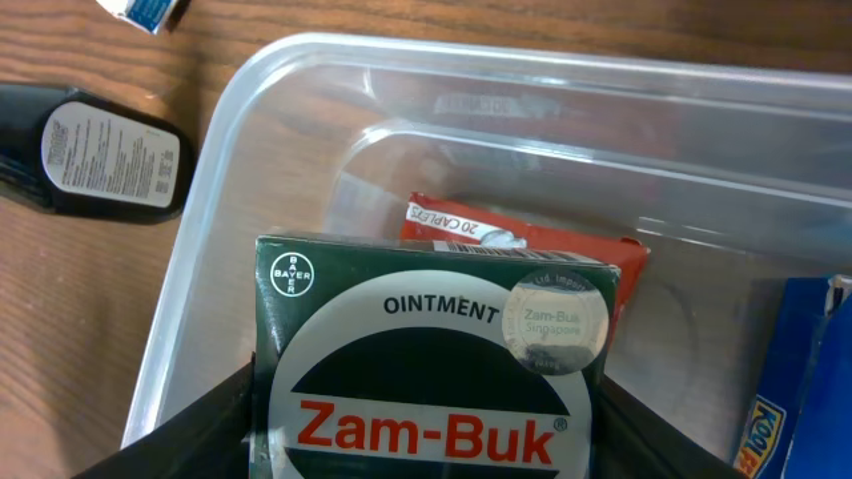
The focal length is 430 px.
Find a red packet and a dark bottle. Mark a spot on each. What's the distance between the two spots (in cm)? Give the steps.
Red packet: at (442, 220), depth ≈ 12.9 cm
Dark bottle: at (96, 160), depth ≈ 17.2 cm
Gap in the image plane ≈ 14.0 cm
Depth gap = 17.2 − 12.9 = 4.3 cm
Straight-line distance = √(gap in the image plane² + depth gap²) = √(14.0² + 4.3²) = 14.6 cm
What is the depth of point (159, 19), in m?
0.22
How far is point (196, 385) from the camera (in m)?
0.09
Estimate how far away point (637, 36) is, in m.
0.15
